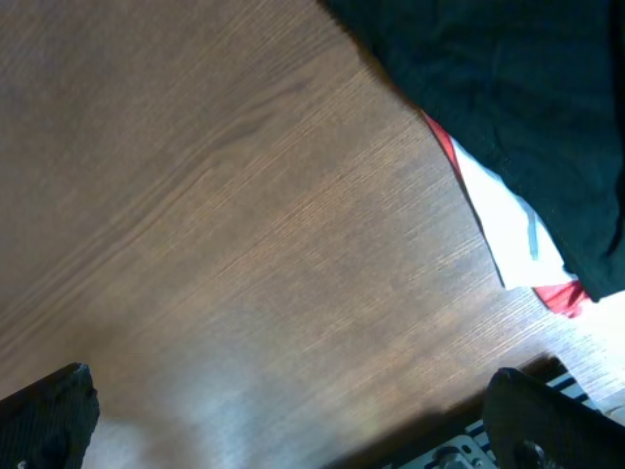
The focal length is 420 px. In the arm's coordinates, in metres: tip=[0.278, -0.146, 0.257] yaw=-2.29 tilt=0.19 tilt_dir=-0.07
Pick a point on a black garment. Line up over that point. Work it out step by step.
Black garment: at (561, 84)
Spot straight below the gripper: (329, 186)
Gap right in the picture ≈ 0.158 m
Gap up in the picture ≈ 0.080 m
Picture right, in the arm's axes = (cos(yaw), sin(yaw)) = (cos(-2.29), sin(-2.29)) = (-0.659, -0.752)
Picture up, in the arm's axes = (-sin(yaw), cos(yaw)) = (0.752, -0.659)
Move = gap right × picture right + gap up × picture up = 0.158 × (-0.659, -0.752) + 0.080 × (0.752, -0.659) = (-0.044, -0.172) m
Goal = tip + move = (0.278, -0.146) + (-0.044, -0.172) = (0.234, -0.318) m
Length of the move = √((-0.044)² + (-0.172)²) = 0.178 m
Lined up before the move (within 0.02 m)? 0.178 ≥ 0.02, so no
